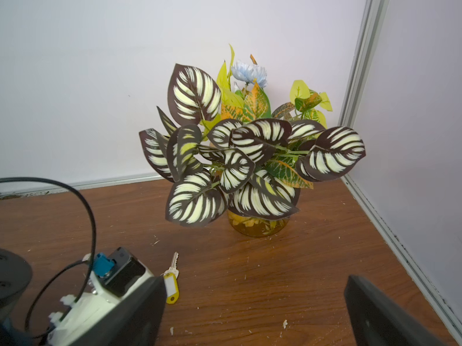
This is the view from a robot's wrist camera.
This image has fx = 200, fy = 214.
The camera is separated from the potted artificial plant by 189 mm.
